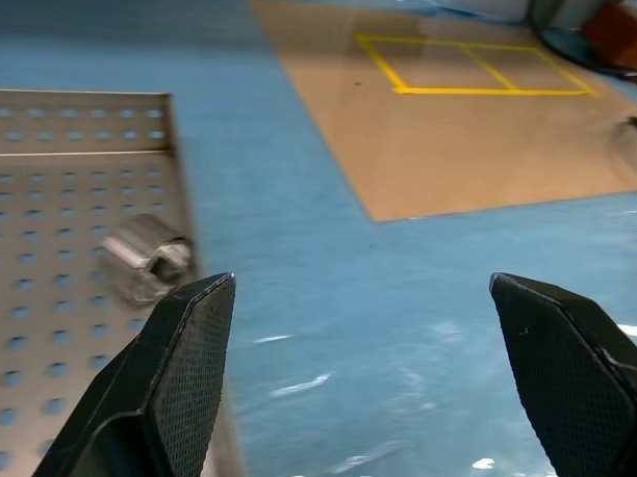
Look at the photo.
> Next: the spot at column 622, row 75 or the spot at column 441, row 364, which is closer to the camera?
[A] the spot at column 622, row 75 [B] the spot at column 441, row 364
B
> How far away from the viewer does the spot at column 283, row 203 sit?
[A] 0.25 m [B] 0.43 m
A
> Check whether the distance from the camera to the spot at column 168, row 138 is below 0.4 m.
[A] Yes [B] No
A
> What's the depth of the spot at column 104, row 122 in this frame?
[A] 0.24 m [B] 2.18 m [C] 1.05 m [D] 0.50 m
A
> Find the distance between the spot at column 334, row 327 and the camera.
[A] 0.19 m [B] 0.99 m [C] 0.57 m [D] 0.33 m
A
